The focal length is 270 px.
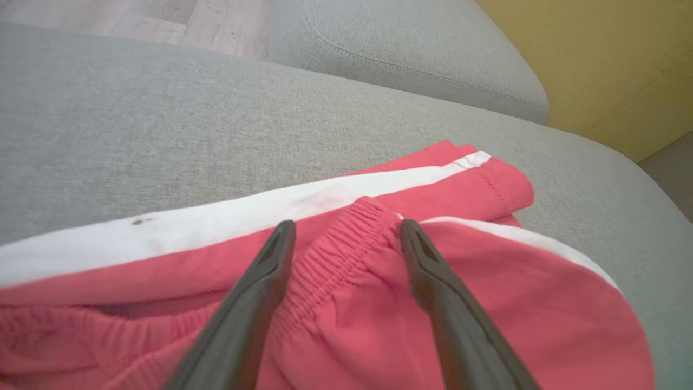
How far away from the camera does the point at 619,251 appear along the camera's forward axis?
10.46 inches

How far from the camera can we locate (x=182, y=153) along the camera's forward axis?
0.148m

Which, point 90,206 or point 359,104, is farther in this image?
point 359,104

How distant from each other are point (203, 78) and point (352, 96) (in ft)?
0.398

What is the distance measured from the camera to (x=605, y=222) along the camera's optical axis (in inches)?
11.29

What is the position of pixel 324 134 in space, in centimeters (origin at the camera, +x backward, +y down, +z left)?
(-19.6, -5.4, 1.7)

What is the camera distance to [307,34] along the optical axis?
377mm

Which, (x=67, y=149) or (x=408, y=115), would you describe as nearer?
(x=67, y=149)

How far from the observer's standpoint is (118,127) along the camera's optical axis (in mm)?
143

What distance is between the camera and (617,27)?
457 mm

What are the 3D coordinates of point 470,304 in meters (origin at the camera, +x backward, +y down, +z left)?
(-0.070, 0.026, -0.033)

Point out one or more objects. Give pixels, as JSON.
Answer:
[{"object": "gathered waistband", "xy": [335, 255]}]

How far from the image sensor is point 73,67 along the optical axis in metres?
0.157

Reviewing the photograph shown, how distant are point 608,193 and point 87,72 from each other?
550 millimetres

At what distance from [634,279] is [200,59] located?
446mm

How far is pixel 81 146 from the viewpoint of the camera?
0.130 m

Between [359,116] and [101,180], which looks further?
[359,116]

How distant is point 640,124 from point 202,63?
0.818 metres
